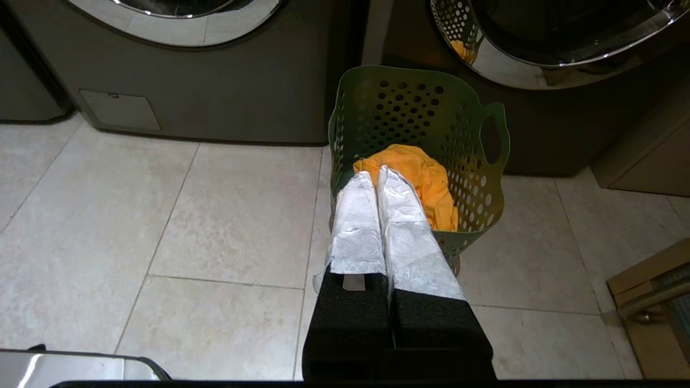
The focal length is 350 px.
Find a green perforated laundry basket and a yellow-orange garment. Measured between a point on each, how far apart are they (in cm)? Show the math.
Green perforated laundry basket: pixel (401, 105), depth ~ 78.7 cm
Yellow-orange garment: pixel (403, 158), depth ~ 72.8 cm
Gap in the image plane ~ 12.4 cm
Depth gap = 78.7 - 72.8 = 5.9 cm
Total distance = sqrt(gap in the image plane**2 + depth gap**2) = sqrt(12.4**2 + 5.9**2) = 13.7 cm
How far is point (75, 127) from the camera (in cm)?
94.6
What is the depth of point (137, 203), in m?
0.831
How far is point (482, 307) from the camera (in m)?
0.766
